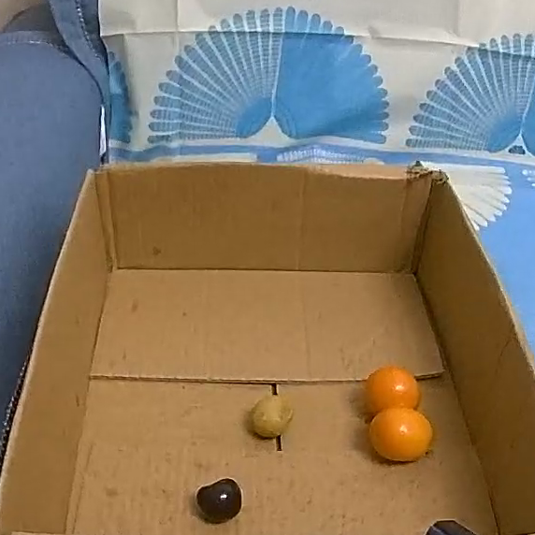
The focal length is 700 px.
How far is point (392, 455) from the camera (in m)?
0.434
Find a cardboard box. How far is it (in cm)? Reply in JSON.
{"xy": [201, 288], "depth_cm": 58.2}
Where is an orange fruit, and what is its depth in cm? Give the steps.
Location: (398, 432)
Opposite edges: (368, 433), (432, 433)
Size in pixels = 432 − 368 = 64 px
True size ≈ 4.2 cm
Distance from the camera = focal length × true size ÷ size in pixels = 700 × 4.2 ÷ 64 = 45.9 cm
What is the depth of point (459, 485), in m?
0.429
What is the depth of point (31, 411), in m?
0.368
